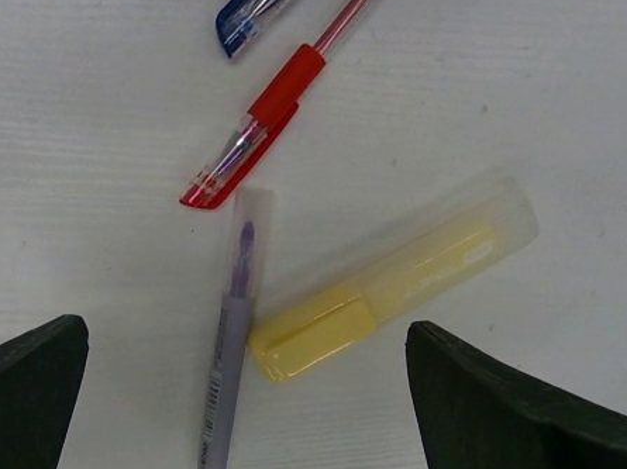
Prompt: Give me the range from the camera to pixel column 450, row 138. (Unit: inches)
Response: Roughly 8.2 inches

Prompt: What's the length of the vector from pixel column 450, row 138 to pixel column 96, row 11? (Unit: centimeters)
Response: Roughly 12.8 centimeters

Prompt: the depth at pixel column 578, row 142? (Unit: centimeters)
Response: Roughly 22.4 centimeters

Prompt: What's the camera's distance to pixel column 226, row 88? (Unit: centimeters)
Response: Roughly 18.2 centimeters

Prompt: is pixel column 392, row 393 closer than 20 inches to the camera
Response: Yes

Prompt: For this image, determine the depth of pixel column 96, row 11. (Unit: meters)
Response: Roughly 0.167 meters

